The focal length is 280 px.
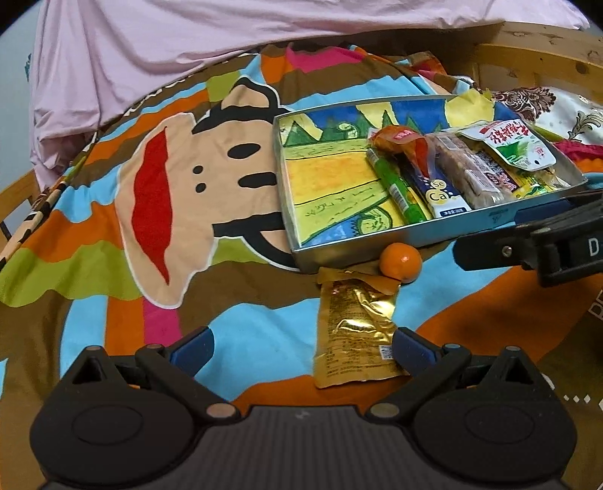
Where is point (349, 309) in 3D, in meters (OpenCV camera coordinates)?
(0.031, 0.031, 0.181)

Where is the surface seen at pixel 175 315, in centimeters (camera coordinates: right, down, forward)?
(-10.2, 4.3, 20.5)

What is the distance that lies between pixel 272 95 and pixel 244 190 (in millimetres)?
198

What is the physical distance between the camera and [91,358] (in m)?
0.072

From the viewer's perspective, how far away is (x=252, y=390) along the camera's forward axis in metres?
0.142

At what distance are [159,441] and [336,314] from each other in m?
0.148

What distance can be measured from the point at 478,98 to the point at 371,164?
0.855ft

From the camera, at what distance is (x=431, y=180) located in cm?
25.5

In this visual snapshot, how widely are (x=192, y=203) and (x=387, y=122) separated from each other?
286mm

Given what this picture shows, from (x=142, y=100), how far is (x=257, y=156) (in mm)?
370

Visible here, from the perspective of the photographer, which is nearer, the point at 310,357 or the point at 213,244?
the point at 310,357

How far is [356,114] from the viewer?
0.354 m

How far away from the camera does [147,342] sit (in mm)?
191

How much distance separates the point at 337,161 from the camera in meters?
0.313

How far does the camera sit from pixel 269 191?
29.5 centimetres

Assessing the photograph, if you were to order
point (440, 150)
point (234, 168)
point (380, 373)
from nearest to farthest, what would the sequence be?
point (380, 373), point (440, 150), point (234, 168)

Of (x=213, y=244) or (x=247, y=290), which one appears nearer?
(x=247, y=290)

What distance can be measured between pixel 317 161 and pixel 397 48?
530 millimetres

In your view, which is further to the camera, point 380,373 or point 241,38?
point 241,38

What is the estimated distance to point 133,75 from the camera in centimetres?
44.3

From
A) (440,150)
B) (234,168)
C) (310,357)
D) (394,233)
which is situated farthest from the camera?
(234,168)

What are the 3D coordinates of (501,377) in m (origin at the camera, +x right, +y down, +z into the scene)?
(0.063, 0.037, 0.067)

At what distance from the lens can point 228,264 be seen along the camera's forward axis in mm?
230
